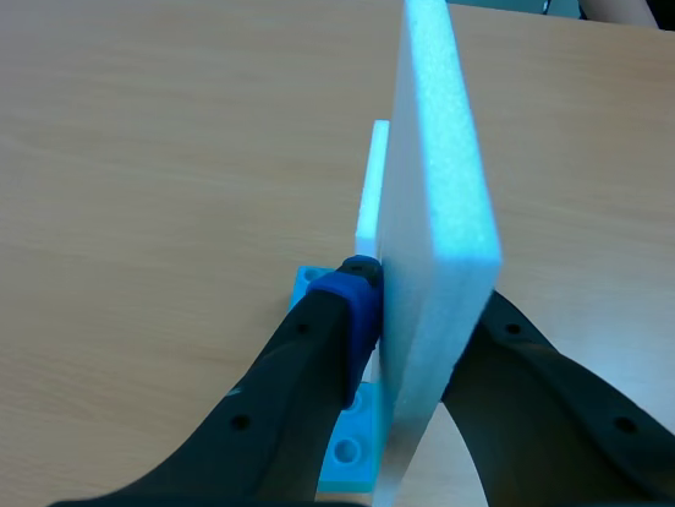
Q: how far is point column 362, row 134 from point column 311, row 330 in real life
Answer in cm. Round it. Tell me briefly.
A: Around 25 cm.
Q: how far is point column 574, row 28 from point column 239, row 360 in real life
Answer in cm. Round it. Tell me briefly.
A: Around 41 cm.
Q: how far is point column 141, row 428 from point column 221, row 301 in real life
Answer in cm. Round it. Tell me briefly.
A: Around 7 cm.
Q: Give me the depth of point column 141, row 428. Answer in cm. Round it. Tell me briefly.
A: I'd say 20 cm.
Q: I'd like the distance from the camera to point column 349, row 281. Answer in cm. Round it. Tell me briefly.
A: Around 11 cm.
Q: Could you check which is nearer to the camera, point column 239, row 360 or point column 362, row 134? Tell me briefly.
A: Point column 239, row 360 is closest.
